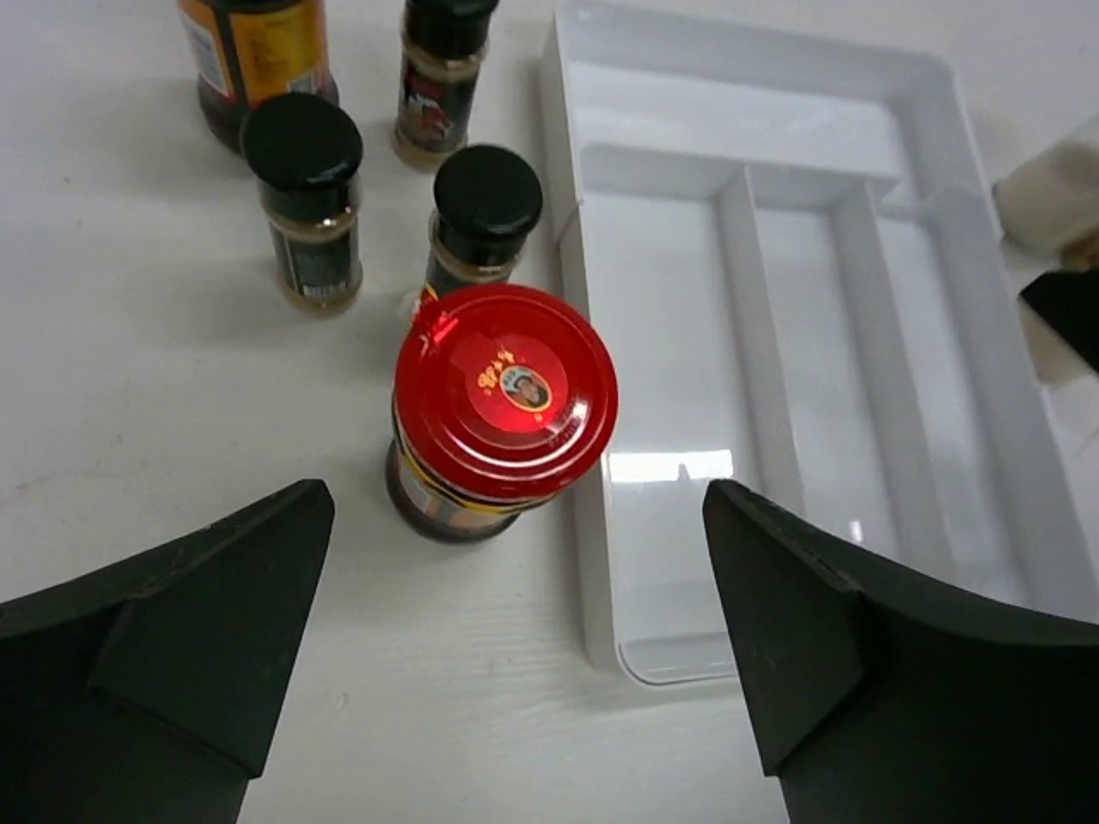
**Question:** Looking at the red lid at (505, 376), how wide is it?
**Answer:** It's about 0.064 metres across.

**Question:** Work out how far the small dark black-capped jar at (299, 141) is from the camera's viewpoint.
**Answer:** Somewhere near 0.231 metres.

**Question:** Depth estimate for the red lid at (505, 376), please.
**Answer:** It's roughly 0.190 metres from the lens.

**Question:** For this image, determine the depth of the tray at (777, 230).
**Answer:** Around 0.400 metres.

